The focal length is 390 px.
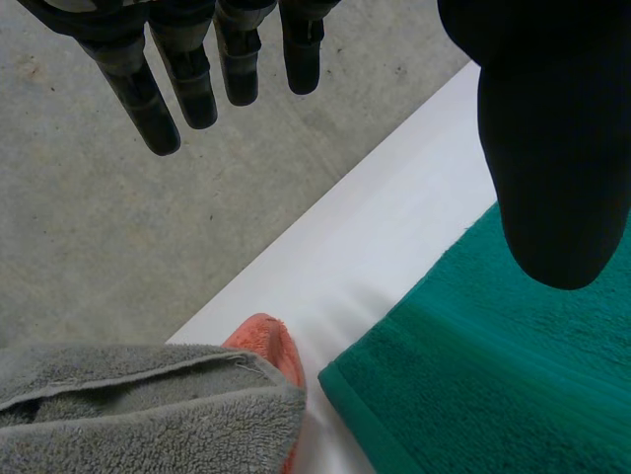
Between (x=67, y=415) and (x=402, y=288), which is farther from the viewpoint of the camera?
(x=402, y=288)

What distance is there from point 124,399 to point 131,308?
0.424 meters

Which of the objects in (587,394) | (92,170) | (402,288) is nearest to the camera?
(587,394)

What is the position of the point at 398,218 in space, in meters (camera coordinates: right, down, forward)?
(0.086, -0.022, 0.403)

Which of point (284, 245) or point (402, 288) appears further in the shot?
point (284, 245)

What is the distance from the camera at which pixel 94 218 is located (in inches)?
22.42

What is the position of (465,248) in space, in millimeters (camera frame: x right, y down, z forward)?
(112, 6, 290)

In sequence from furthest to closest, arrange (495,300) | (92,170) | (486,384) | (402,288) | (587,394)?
1. (92,170)
2. (402,288)
3. (495,300)
4. (486,384)
5. (587,394)

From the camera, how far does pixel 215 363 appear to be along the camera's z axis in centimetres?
24.6

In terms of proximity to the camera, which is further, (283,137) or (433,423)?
(283,137)

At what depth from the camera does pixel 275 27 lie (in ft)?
1.997

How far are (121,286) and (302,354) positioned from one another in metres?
0.396

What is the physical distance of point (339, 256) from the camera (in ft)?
1.415

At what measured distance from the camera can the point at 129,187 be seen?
0.579 m

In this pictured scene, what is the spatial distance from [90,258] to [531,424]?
0.599 m

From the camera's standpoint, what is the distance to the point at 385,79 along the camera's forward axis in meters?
0.683

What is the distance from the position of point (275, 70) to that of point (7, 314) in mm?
541

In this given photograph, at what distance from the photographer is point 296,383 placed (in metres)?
0.274

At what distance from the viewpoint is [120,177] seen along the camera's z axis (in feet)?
1.878

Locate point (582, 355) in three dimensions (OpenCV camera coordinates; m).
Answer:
(0.121, 0.053, 0.175)

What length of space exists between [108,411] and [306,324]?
0.181 m

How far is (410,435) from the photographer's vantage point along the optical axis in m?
0.201

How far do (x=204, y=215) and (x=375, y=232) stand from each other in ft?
1.046
